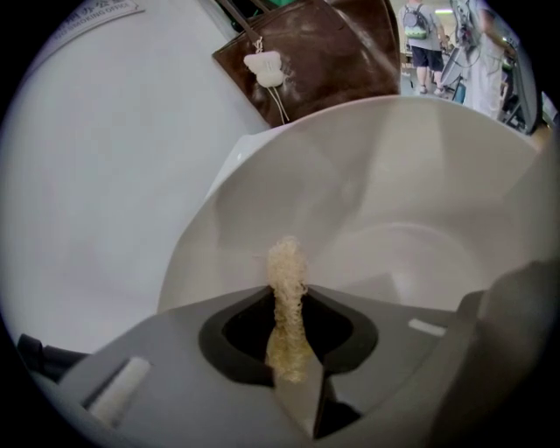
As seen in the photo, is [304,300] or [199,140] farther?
[199,140]

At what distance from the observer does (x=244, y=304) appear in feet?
0.23

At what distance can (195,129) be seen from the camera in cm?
16.4

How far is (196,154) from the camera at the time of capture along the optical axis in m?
0.17

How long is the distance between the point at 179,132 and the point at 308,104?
24.8 cm

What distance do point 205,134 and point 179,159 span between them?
6.7 cm

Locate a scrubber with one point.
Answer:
(286, 258)

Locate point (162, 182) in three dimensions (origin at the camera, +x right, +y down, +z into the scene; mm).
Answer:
(-159, -54, 137)

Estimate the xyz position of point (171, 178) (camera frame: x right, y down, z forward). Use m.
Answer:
(-0.152, -0.062, 0.147)

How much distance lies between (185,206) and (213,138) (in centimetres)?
12.9

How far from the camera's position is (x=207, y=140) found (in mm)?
186

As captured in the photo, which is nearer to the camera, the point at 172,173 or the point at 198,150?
the point at 172,173

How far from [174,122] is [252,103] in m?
0.20

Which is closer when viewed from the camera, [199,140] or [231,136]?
[199,140]

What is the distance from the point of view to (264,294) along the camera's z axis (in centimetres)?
8.2

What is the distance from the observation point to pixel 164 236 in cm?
14.3

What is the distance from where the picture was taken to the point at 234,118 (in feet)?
0.74

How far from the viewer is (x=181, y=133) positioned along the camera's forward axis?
0.15 m
